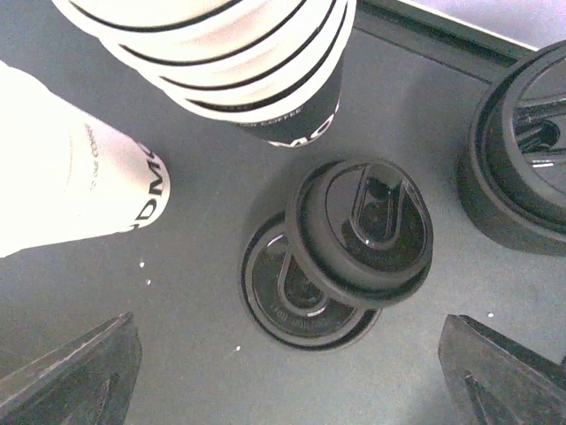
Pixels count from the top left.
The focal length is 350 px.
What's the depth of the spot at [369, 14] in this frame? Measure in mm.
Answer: approx. 234 millimetres
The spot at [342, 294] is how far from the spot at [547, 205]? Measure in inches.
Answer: approx. 3.7 inches
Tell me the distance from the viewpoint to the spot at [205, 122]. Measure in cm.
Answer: approx. 25.6 centimetres
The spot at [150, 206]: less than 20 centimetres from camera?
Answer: no
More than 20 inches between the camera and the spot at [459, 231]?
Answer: no
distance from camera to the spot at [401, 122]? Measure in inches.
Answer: approx. 8.9 inches
